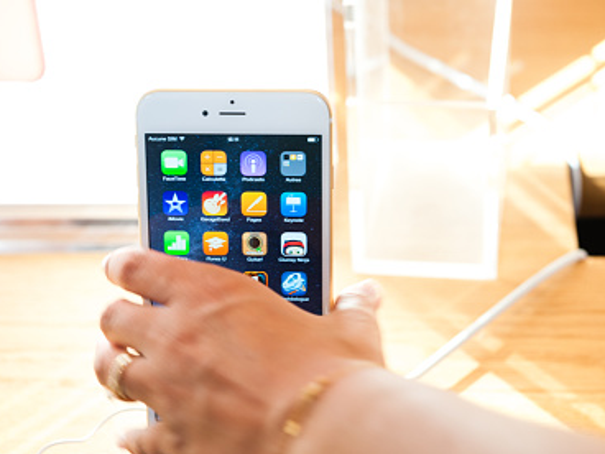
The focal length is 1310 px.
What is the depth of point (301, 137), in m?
0.529
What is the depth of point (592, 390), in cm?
58.8
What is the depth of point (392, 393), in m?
0.398
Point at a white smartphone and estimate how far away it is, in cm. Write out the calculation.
Pixel: (239, 183)
Endpoints: (153, 94), (327, 308)
Apparent size = √((327 - 153)² + (308 - 94)²) = 276 px
Real size ≈ 11.2 cm
Distance = focal length · real size / apparent size = 1310 · 11.2 / 276 = 53.2 cm
